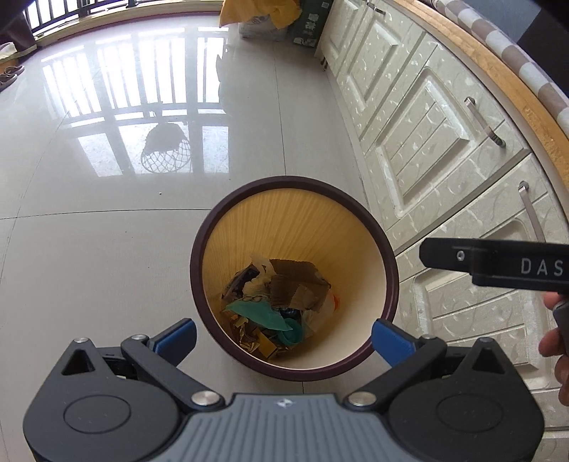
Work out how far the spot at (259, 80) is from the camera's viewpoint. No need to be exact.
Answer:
approximately 838 mm
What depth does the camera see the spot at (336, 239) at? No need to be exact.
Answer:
approximately 406 mm
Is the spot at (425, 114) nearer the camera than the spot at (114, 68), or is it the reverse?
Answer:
the spot at (425, 114)
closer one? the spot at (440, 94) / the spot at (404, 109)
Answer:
the spot at (440, 94)
